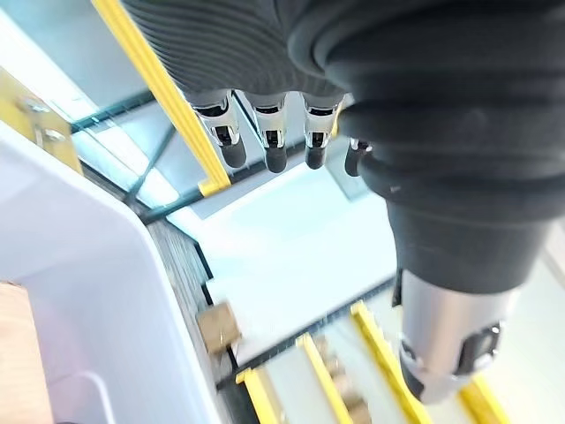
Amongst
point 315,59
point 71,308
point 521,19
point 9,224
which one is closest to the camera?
point 521,19

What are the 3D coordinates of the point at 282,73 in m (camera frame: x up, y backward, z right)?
(0.045, -0.082, -0.002)

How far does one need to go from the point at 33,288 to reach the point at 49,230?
5.0cm

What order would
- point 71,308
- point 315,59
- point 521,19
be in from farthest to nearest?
point 71,308
point 315,59
point 521,19

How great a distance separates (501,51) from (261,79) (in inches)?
2.49

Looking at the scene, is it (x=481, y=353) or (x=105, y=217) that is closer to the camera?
(x=481, y=353)

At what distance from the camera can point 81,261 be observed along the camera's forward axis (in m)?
0.200

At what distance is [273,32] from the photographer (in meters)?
0.067

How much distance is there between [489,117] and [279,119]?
0.433ft

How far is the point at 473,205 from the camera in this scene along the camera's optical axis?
0.051m

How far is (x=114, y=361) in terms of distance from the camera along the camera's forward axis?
0.620 ft

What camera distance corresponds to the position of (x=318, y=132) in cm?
16.7

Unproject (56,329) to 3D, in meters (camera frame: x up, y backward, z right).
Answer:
(-0.069, -0.187, -0.157)

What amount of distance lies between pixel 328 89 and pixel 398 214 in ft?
0.171

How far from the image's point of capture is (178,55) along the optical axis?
0.080 meters

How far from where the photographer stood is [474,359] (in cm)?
7.0

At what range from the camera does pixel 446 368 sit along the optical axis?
0.242 feet

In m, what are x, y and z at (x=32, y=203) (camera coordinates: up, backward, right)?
(0.014, -0.156, -0.145)

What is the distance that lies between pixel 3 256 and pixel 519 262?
0.812 ft

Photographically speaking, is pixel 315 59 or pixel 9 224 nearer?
pixel 315 59

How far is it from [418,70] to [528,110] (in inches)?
0.71

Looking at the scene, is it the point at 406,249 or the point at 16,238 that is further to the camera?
the point at 16,238

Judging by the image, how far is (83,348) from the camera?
0.188 m
